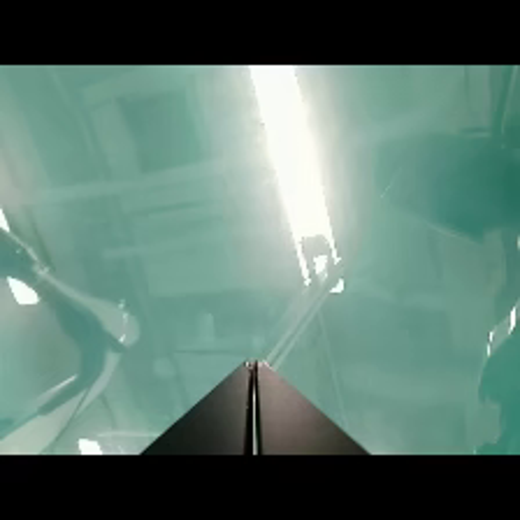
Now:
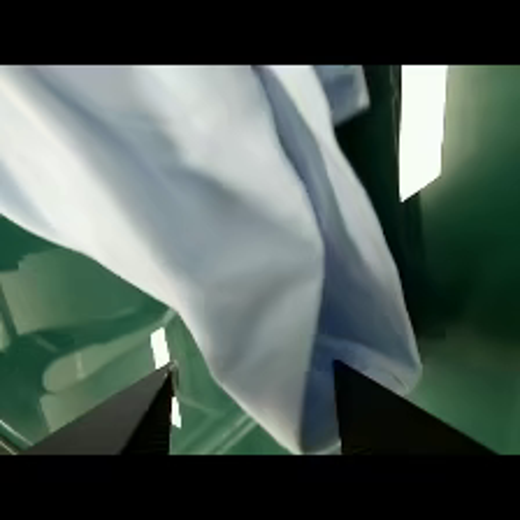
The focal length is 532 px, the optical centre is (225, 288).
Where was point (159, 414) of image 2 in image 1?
on the gripper
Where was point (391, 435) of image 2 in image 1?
on the gripper
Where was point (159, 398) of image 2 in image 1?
on the gripper
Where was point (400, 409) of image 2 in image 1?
on the gripper
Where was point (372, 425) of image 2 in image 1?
on the gripper
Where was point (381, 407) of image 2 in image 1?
on the gripper
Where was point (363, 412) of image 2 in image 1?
on the gripper
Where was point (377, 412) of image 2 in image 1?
on the gripper
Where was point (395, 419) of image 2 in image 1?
on the gripper
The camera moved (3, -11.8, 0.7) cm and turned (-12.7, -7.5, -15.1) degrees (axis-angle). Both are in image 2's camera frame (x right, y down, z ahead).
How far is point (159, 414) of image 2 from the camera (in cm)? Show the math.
In image 1: it moves with the camera, so can't triangulate
Depth ≈ 14.3 cm
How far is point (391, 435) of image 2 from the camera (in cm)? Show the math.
In image 1: it moves with the camera, so can't triangulate
Depth ≈ 11.5 cm
